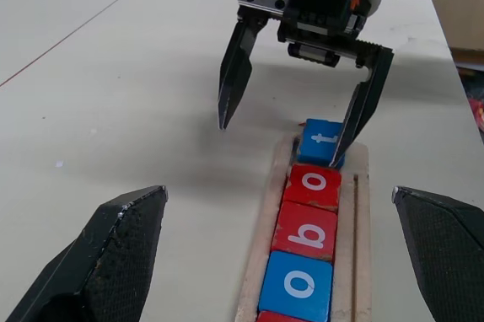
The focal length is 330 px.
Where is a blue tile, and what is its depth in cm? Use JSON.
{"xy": [296, 288], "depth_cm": 14.6}
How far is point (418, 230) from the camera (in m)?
0.090
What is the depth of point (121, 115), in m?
0.248
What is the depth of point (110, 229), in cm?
6.9
